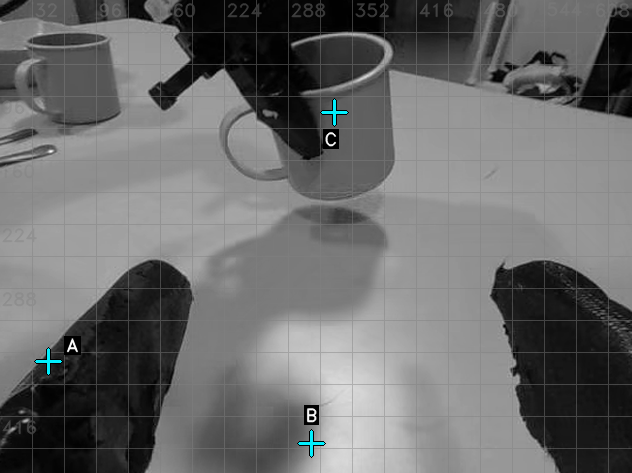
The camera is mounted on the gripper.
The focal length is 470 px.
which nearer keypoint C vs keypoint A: keypoint A
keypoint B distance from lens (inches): 8.3
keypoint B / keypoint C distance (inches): 6.8
